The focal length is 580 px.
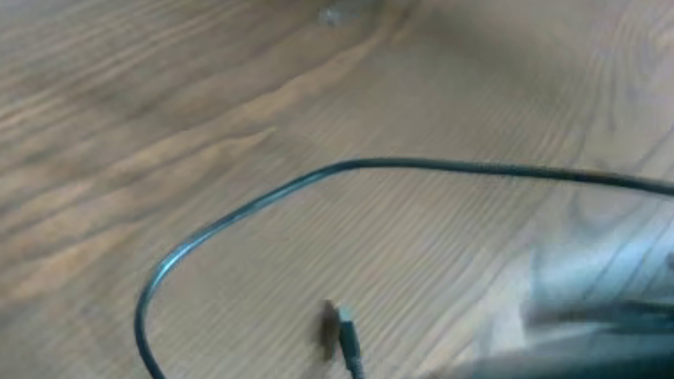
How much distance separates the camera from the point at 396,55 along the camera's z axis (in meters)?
0.44

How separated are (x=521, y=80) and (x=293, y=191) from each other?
0.26m

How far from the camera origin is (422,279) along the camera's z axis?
36.3cm

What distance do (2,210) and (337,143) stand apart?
20.4cm

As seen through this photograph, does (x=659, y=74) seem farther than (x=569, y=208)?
Yes

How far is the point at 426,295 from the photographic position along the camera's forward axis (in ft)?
1.18

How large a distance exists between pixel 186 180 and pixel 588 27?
47.1 cm

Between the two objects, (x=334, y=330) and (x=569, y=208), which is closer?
(x=334, y=330)

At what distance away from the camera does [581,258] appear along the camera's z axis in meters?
0.45

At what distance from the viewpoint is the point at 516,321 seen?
1.276 feet

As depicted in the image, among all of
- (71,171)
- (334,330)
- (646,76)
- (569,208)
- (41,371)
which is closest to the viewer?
(41,371)

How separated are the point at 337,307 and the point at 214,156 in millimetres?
110

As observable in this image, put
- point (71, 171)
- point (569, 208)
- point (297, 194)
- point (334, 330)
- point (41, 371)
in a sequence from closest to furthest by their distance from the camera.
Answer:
point (41, 371), point (71, 171), point (334, 330), point (297, 194), point (569, 208)

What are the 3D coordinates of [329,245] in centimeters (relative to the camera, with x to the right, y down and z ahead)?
(-0.6, 3.3, 33.7)

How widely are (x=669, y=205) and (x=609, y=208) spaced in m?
0.09

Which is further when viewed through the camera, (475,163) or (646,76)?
(646,76)

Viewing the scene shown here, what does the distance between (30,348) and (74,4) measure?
19.8 cm

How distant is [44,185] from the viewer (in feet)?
0.87

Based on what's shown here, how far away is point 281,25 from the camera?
1.296 ft

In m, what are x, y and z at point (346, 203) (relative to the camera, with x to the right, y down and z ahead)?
(0.005, 0.009, 0.358)

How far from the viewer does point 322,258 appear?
1.086 ft

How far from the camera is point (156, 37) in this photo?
33.7 cm

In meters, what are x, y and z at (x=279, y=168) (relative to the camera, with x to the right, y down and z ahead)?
(-0.035, -0.012, 0.343)
